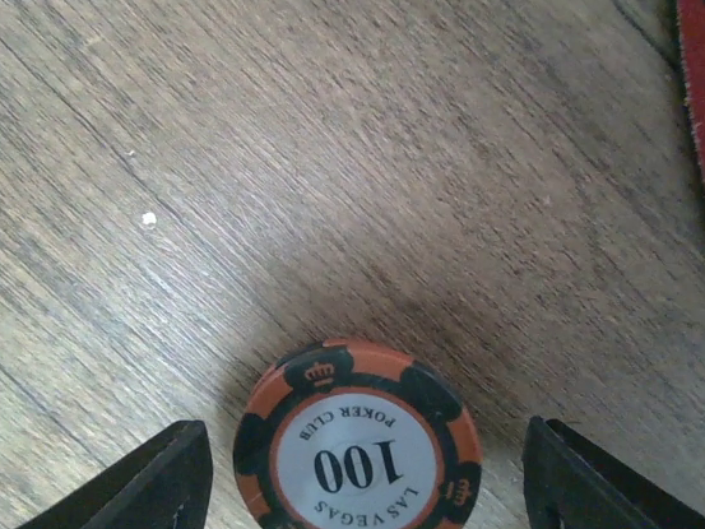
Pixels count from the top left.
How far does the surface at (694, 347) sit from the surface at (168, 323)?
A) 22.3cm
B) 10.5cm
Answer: B
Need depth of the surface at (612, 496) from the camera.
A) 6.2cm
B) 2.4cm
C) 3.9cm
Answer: A
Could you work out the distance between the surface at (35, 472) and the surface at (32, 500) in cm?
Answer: 0.7cm
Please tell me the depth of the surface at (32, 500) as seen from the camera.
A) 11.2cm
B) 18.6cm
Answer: A
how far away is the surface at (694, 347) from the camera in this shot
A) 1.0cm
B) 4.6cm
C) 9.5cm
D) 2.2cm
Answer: C
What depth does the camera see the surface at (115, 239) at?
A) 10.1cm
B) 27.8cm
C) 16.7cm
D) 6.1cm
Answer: A
